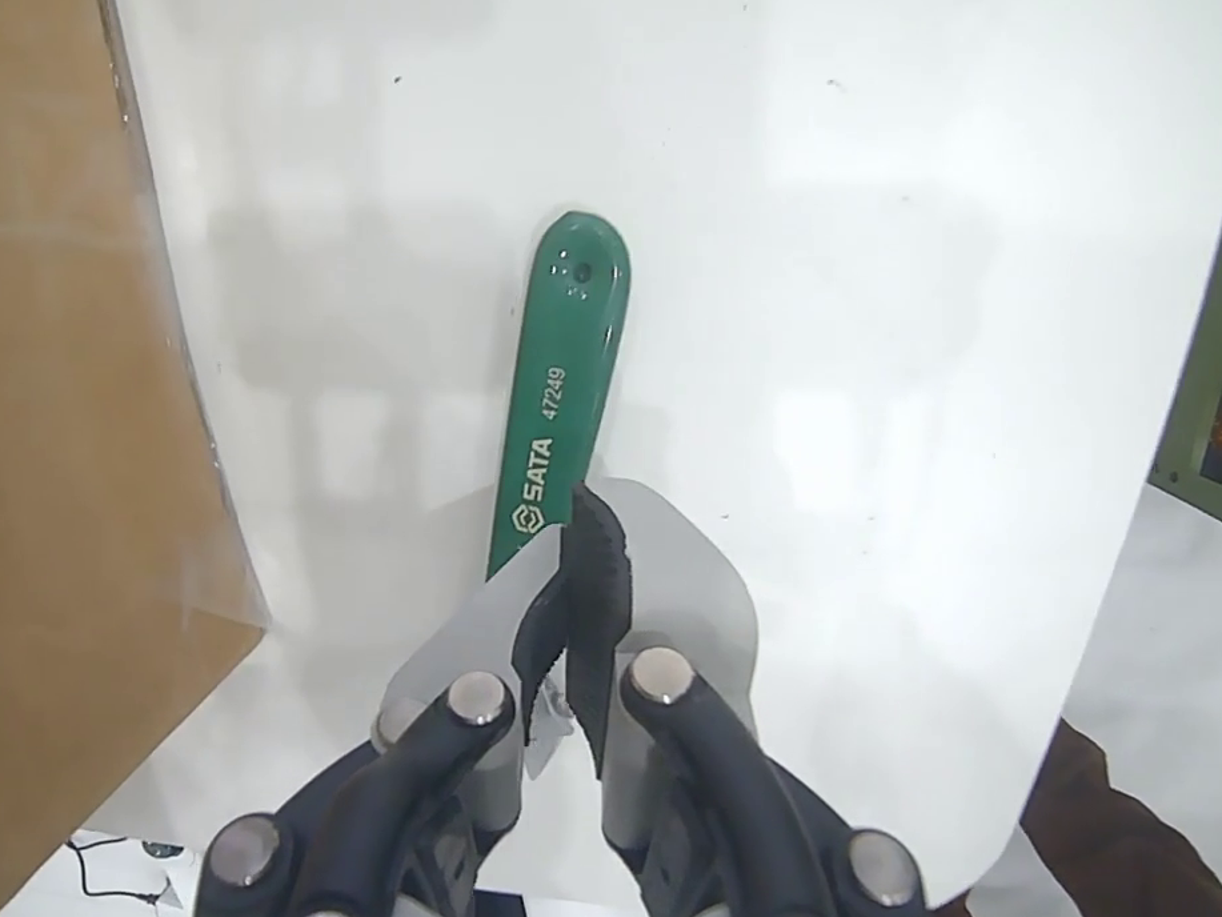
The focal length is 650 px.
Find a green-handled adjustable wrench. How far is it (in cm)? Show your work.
Position in the image: (580, 273)
Edges: (511, 390), (603, 405)
Size in the image = √((603 − 511)² + (405 − 390)²) = 93 px
Real size ≈ 2.0 cm
Distance from the camera = focal length × real size ÷ size in the image = 650 × 2.0 ÷ 93 = 14.0 cm
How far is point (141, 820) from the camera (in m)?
0.232
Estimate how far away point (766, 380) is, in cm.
14.2
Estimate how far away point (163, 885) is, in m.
1.222
